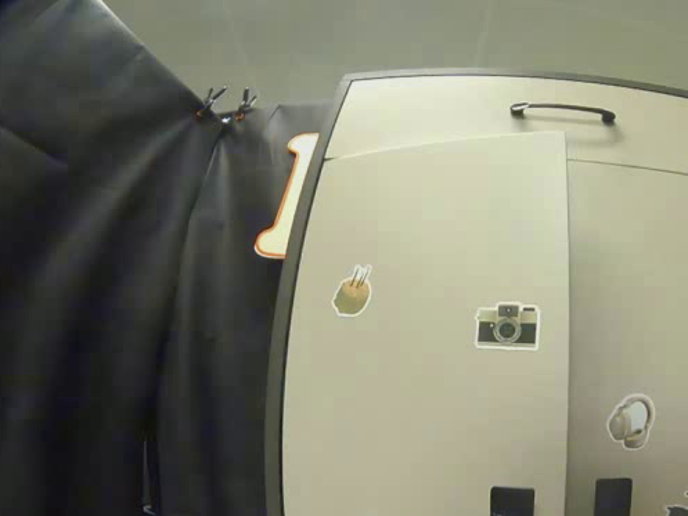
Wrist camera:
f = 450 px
<question>Which is farther away in this picture, the spot at (140, 223) or the spot at (647, 262)?</question>
<answer>The spot at (140, 223)</answer>
<question>how about the spot at (604, 46), is it farther than 80 cm from the camera</question>
<answer>Yes</answer>
<question>I'm trying to tell which is farther from the camera, the spot at (615, 464) or the spot at (234, 421).</question>
<answer>The spot at (234, 421)</answer>
<question>ok so the spot at (428, 475) and the spot at (353, 394), which one is further away from the camera in this shot</question>
<answer>The spot at (353, 394)</answer>
